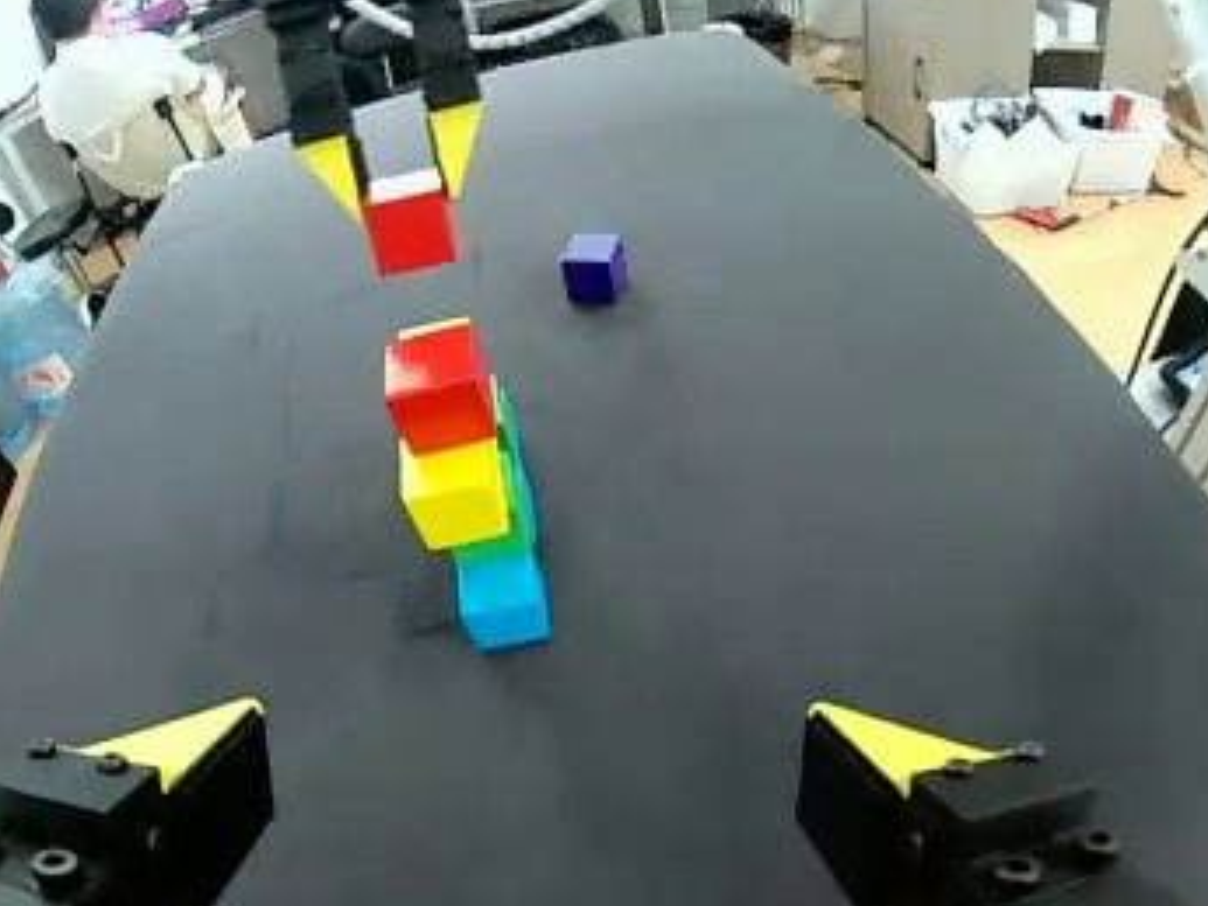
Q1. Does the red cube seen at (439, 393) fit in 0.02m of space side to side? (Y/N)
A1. N.

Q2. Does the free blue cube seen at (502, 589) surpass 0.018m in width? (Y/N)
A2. Y.

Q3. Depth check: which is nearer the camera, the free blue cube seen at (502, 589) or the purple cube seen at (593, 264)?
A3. The free blue cube.

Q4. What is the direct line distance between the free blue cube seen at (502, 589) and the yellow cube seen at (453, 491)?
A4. 0.056m.

